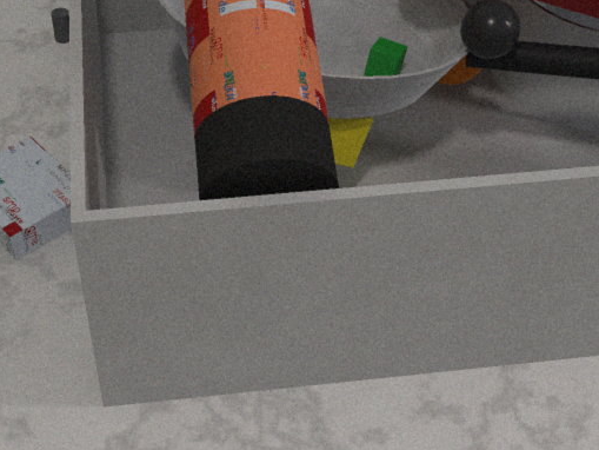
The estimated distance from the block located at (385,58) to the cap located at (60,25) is 31.7 centimetres.
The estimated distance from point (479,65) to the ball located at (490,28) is 5.1 centimetres.
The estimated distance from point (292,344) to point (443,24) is 30.1 centimetres.
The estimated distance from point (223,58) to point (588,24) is 48.9 centimetres.
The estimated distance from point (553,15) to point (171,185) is 31.8 centimetres.
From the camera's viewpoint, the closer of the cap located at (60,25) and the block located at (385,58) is the block.
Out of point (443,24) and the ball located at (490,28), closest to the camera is the ball located at (490,28).
